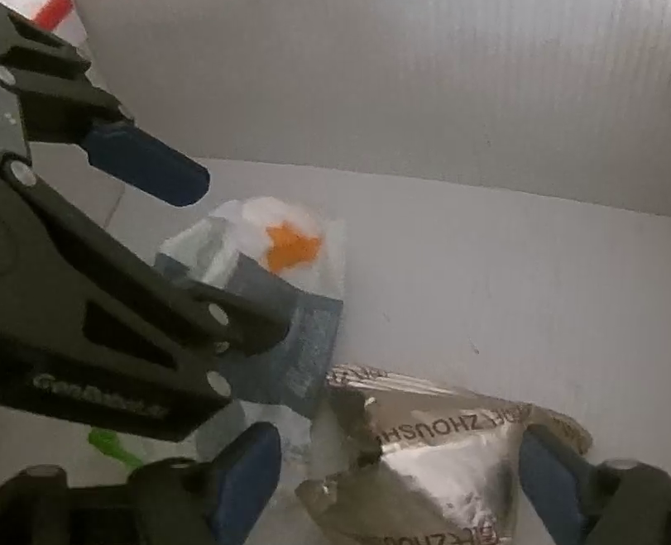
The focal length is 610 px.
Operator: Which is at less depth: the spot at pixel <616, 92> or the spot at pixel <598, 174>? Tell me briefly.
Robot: The spot at pixel <616, 92> is nearer.
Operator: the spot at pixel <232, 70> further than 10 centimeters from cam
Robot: yes
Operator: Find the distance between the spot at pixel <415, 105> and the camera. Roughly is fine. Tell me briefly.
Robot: Approximately 24 centimeters.
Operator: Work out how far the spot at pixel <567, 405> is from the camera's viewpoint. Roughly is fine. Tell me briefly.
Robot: Maybe 21 centimeters.
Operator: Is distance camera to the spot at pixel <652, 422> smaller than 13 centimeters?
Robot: no
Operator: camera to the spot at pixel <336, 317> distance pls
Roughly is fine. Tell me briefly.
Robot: 23 centimeters or so.
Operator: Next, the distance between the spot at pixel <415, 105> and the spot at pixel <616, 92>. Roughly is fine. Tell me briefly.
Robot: The distance is about 8 centimeters.
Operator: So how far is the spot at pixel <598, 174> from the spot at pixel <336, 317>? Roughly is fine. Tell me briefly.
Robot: Just about 12 centimeters.
